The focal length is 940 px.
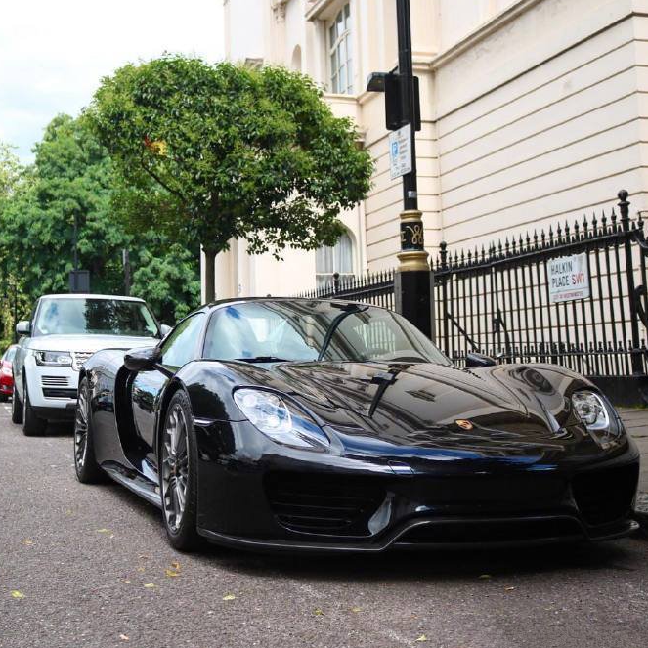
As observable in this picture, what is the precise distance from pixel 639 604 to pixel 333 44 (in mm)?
24837

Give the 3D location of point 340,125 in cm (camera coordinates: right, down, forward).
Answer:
(34, -404, 1914)

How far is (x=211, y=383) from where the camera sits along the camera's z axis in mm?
4266

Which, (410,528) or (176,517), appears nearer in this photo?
(410,528)

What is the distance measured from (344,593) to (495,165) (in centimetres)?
1610

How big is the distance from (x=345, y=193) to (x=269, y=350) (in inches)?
569

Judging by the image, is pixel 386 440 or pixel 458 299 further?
pixel 458 299

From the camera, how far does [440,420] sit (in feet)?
12.8

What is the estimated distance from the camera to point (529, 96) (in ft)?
57.5

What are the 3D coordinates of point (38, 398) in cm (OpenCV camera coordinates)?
(-316, 82, 1040)

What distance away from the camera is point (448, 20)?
21.2 m

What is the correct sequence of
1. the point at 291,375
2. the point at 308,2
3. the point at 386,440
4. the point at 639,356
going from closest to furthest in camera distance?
the point at 386,440, the point at 291,375, the point at 639,356, the point at 308,2

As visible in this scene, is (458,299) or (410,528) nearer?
(410,528)

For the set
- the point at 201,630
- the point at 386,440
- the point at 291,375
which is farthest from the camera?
the point at 291,375

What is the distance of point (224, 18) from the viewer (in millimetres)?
36913

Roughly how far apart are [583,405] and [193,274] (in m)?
41.4

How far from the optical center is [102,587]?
3.74 meters

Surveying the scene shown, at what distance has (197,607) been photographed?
343cm

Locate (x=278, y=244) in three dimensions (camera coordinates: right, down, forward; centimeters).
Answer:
(-96, -166, 1971)

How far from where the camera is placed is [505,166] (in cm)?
1832

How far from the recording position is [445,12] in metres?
21.3

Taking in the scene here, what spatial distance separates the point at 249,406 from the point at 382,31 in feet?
66.5

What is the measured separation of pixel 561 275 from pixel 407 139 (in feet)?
11.0
